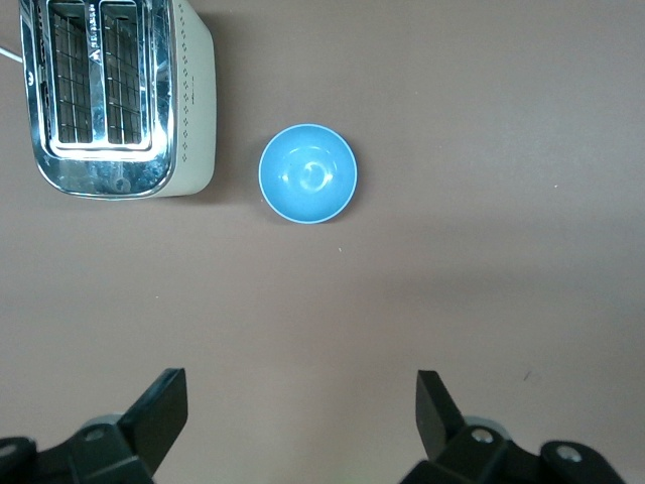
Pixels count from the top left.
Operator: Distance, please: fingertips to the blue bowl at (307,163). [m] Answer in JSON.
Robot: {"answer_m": 0.442}
